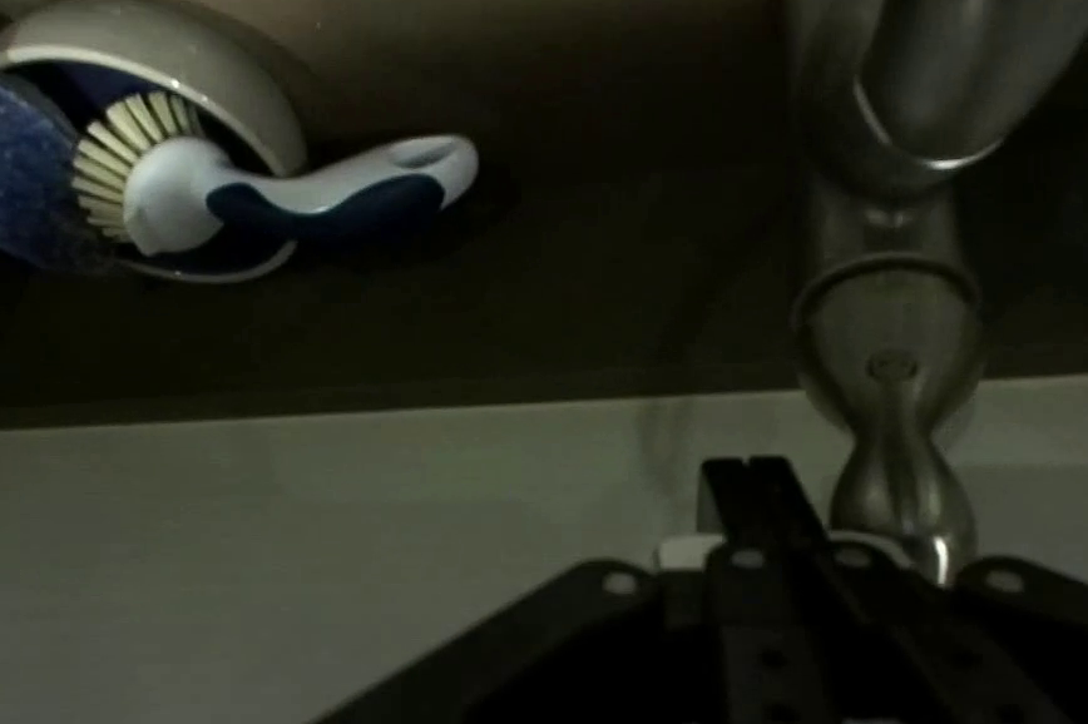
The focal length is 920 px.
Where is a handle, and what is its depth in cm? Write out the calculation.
Location: (384, 191)
Edges: (212, 213), (474, 176)
Apparent size = √((474 − 212)² + (213 − 176)²) = 265 px
Actual size ≈ 10.5 cm
Distance from the camera = focal length × actual size / apparent size = 920 × 10.5 / 265 = 36.5 cm
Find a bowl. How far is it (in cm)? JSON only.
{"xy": [99, 46], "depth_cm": 32.8}
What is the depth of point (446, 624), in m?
0.359
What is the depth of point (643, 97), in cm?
37.1
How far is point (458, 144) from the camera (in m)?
0.374
